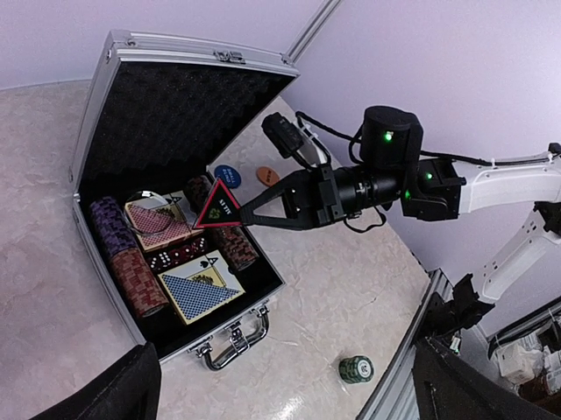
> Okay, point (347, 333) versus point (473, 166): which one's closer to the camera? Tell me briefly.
Point (473, 166) is nearer.
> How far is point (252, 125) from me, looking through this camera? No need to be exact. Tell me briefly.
The depth is 66 cm.
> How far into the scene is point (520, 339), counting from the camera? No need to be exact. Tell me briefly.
Its depth is about 65 cm.
